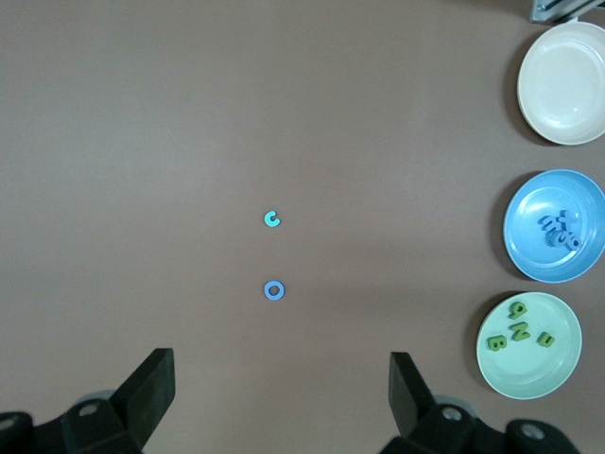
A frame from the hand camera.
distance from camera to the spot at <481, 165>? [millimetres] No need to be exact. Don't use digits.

Six hundred thirty millimetres.

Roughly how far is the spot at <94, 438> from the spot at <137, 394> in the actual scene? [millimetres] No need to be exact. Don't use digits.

Twenty-two millimetres.

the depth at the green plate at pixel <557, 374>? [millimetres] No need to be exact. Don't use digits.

Six hundred sixty-five millimetres.

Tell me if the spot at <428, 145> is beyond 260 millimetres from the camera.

Yes.

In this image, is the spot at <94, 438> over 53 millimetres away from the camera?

Yes.

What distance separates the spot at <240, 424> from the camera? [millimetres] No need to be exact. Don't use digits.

Six hundred thirty-seven millimetres.

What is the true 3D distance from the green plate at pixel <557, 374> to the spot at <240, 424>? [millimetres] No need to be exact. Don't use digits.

Five hundred eighty-one millimetres.

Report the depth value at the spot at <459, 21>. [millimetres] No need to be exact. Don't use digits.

Six hundred three millimetres.

